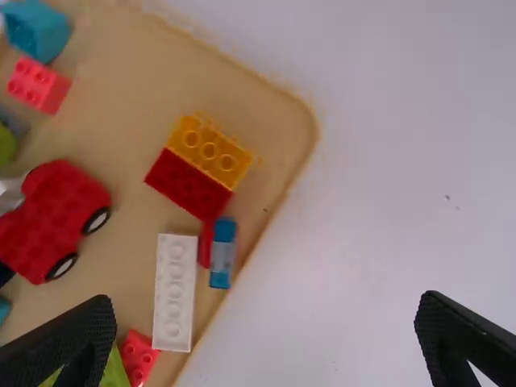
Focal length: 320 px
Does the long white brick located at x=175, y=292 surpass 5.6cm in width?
no

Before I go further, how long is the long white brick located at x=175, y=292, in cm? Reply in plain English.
At its longest, the long white brick located at x=175, y=292 measures roughly 9.7cm.

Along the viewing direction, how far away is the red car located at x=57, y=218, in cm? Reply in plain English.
Measured from the camera, the red car located at x=57, y=218 is 24.7cm away.

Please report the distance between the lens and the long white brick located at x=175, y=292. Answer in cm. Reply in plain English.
Looking through the camera, the long white brick located at x=175, y=292 is about 25.6cm away.

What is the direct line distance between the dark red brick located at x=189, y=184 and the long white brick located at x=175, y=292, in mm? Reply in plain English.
From the dark red brick located at x=189, y=184 to the long white brick located at x=175, y=292 it is 89mm.

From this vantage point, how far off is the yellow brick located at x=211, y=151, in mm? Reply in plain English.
The range from the camera to the yellow brick located at x=211, y=151 is 245mm.

